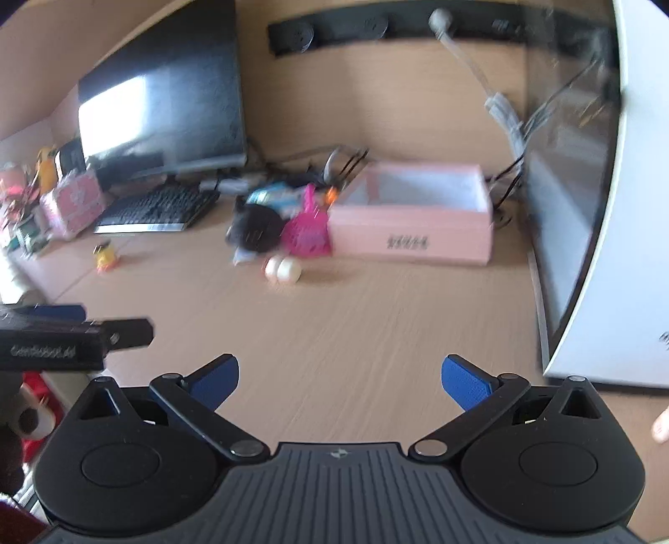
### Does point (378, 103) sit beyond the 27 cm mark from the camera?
Yes

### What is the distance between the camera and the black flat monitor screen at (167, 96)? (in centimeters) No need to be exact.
Around 54 cm

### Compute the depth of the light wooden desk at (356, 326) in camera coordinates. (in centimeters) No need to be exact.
Around 31 cm

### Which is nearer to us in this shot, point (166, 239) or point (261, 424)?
Point (261, 424)

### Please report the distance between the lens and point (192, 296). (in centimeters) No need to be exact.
Around 38 cm

